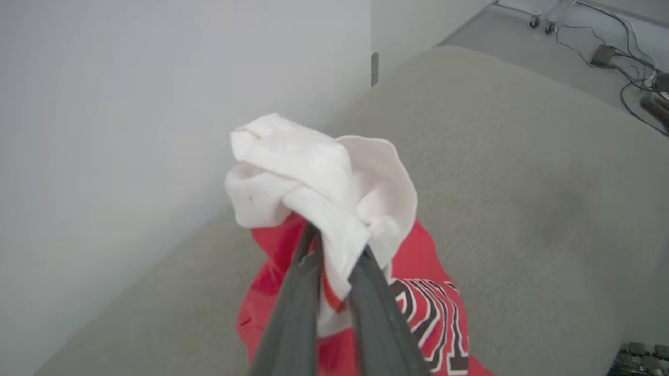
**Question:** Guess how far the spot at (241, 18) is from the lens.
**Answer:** The camera is 37.6 cm from the spot at (241, 18).

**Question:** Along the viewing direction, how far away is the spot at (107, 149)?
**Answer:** Its depth is about 35.1 cm.

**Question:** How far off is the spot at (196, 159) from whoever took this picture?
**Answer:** The depth is 45.4 cm.

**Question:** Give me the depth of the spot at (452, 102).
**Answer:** 49.4 cm.

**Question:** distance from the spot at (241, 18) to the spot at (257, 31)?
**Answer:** Just about 3.2 cm.

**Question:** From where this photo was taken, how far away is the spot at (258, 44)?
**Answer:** Depth: 41.5 cm.

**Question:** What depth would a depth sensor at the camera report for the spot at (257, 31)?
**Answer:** Around 40.3 cm.

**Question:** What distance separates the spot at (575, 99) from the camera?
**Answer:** Close to 45.7 cm.

